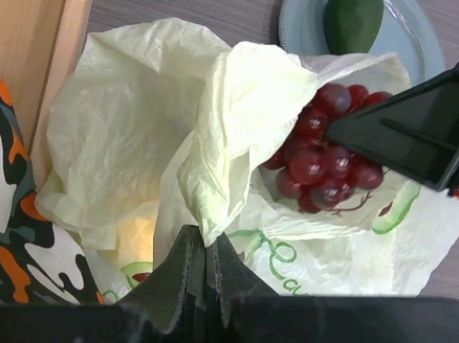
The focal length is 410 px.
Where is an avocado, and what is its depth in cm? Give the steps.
Position in the image: (354, 8)
Edges: (324, 14), (383, 14)
Apparent span = 383 - 324 = 59 px
True span ≈ 5.9 cm
Distance = focal length * true span / apparent span = 410 * 5.9 / 59 = 41.0 cm
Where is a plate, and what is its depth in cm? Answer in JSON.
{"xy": [408, 35], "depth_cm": 48.8}
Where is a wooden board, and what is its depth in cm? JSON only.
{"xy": [0, 1], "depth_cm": 34.5}
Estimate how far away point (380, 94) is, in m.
0.253
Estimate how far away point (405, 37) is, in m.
0.486
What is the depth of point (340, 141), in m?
0.250
